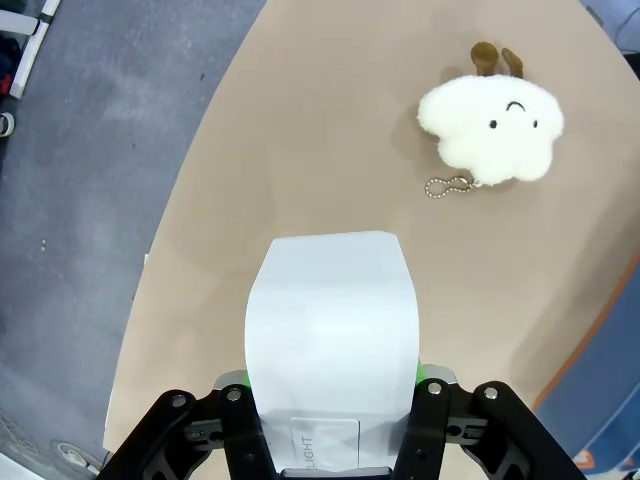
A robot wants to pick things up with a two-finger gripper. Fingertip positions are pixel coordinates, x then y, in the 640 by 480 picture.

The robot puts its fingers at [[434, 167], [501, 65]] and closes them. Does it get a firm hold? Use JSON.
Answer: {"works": true}

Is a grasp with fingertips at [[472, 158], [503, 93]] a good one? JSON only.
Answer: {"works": false, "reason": "too_narrow"}

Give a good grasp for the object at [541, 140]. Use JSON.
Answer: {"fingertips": [[461, 185], [511, 68]]}

